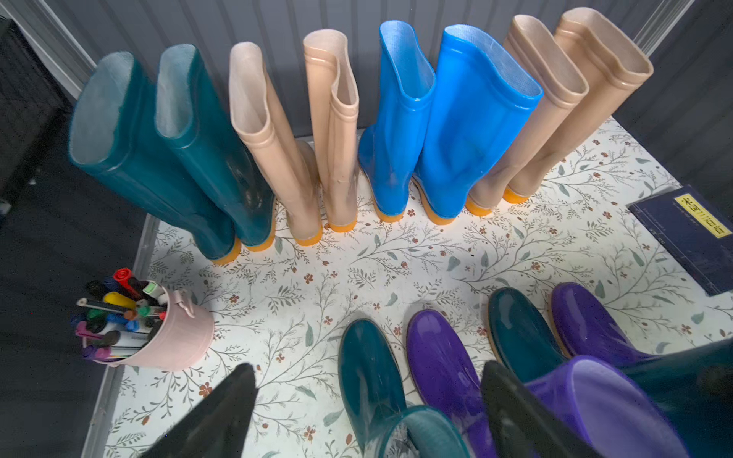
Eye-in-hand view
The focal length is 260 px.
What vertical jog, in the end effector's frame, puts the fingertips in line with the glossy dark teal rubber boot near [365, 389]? 22.6 centimeters down
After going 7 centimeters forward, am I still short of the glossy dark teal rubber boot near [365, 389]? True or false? true
